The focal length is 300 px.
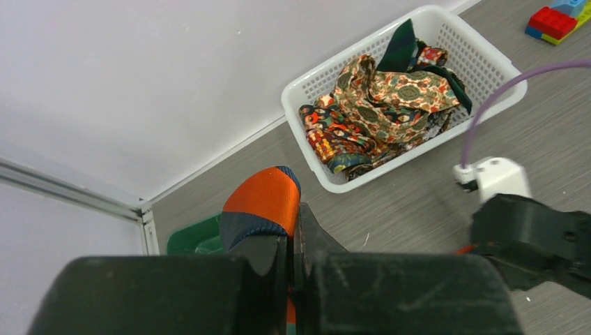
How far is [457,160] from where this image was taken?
0.536m

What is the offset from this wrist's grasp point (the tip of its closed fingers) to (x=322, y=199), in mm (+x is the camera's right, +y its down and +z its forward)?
(57, 43, 450)

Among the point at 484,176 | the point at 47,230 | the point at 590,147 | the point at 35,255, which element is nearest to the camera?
the point at 484,176

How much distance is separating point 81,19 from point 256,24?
10.32 inches

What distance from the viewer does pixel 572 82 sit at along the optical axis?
520mm

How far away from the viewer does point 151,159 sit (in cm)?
67.6

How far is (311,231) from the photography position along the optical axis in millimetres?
99

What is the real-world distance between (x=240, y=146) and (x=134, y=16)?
1.147ft

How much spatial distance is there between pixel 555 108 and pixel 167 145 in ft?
2.448

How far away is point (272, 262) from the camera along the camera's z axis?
2.89 inches

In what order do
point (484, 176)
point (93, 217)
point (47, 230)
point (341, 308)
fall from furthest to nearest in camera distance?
1. point (93, 217)
2. point (47, 230)
3. point (484, 176)
4. point (341, 308)

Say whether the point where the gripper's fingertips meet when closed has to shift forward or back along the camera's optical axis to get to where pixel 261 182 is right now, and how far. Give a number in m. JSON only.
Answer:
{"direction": "back", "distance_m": 0.021}

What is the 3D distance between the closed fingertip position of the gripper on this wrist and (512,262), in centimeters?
23.8

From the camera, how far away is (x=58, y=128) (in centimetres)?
53.2

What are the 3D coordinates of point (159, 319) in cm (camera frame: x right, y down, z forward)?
(-1.4, 1.5, 3.0)

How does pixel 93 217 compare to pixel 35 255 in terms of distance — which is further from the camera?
pixel 93 217

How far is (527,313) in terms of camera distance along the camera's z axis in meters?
0.420

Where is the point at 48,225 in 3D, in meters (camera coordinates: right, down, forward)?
(-0.471, 0.108, 0.568)

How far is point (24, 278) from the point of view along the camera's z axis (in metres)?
0.484

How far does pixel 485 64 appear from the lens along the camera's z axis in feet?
1.626

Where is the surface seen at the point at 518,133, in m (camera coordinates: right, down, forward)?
(0.387, -0.060, 0.518)

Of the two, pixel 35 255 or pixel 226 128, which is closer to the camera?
pixel 35 255

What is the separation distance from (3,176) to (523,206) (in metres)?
0.763

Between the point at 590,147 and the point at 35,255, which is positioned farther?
the point at 35,255

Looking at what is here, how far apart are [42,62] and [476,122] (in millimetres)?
648

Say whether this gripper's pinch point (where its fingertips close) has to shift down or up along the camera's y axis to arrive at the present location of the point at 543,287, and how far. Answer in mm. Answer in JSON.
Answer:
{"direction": "down", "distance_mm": 151}

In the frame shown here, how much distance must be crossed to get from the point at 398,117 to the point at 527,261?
1.069 ft
